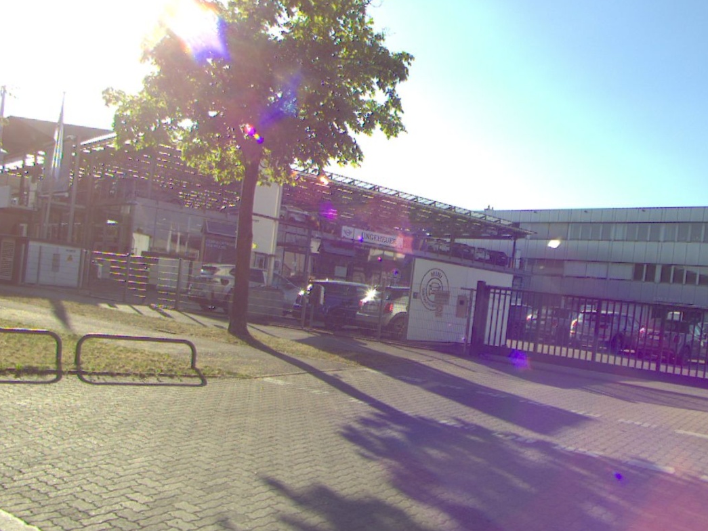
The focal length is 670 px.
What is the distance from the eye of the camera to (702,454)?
278 inches

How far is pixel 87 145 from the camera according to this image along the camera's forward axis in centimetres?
4571

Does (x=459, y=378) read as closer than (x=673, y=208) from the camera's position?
Yes

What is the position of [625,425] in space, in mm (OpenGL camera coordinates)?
(3675, -2072, -8590)

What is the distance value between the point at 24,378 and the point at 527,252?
213 feet

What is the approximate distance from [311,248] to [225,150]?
25265mm

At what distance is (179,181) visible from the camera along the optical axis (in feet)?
174

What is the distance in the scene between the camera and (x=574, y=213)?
6504 centimetres

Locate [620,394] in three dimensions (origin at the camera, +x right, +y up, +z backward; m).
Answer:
(4.80, -2.23, -11.49)

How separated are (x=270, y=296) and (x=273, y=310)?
46cm

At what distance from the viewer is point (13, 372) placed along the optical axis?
873cm

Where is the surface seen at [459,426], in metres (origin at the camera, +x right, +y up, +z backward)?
(1.25, -1.85, -7.77)

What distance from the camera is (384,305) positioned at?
1771 cm

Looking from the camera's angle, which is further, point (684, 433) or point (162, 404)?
point (684, 433)

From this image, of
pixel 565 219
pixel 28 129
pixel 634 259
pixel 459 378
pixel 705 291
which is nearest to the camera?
pixel 459 378

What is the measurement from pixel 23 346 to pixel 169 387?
339 cm

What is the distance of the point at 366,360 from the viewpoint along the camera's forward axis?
12.9 meters

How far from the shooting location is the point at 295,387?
9405 mm

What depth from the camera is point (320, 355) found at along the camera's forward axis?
13.1 m

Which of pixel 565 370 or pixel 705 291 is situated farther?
pixel 705 291

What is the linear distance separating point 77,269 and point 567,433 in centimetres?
2463

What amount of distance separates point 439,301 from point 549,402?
5816 millimetres

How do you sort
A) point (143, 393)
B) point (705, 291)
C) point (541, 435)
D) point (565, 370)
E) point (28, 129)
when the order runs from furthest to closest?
point (705, 291) > point (28, 129) > point (565, 370) > point (143, 393) > point (541, 435)
